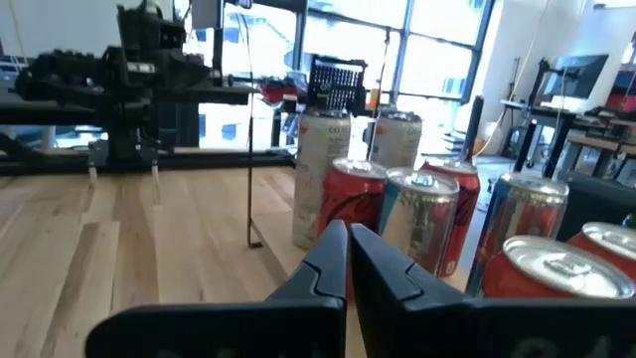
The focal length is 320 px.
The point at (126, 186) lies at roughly 59 cm from the camera.
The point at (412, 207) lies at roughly 21 cm from the camera.
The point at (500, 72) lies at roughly 486 cm from the camera.
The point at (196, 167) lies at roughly 72 cm from the camera.
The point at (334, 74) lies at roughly 245 cm from the camera.
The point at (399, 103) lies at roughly 477 cm from the camera.
